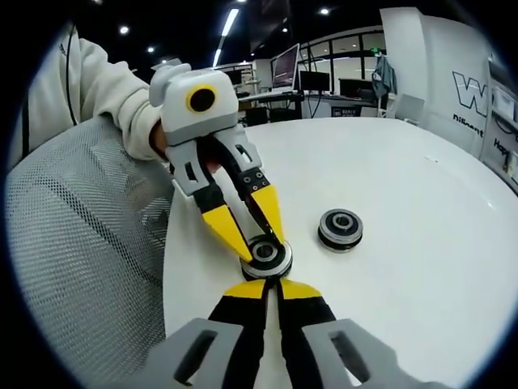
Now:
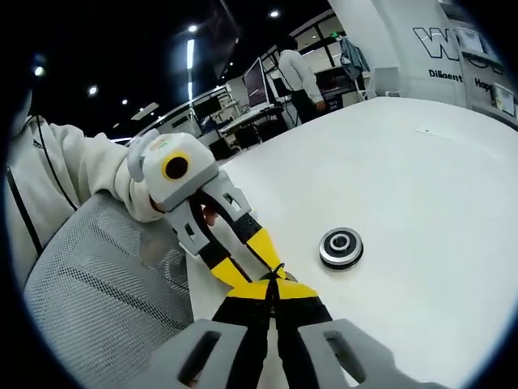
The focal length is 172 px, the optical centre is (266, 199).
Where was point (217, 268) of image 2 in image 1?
[210, 213]
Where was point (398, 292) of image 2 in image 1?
[389, 288]
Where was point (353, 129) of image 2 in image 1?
[367, 136]
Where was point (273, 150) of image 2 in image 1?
[285, 131]
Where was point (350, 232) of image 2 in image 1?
[353, 216]
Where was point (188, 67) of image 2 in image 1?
[223, 34]
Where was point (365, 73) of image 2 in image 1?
[391, 94]
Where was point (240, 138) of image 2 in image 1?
[249, 117]
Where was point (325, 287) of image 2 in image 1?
[318, 264]
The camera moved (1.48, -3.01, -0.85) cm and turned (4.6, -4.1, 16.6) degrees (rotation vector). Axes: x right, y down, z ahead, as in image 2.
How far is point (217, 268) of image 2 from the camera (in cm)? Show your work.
Match in image 1: (210, 213)
Lens distortion: too large to triangulate
Depth by eye ≈ 13.2 cm
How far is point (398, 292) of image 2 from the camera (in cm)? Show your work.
Match in image 1: (389, 288)
Lens distortion: too large to triangulate
Depth by eye ≈ 9.5 cm
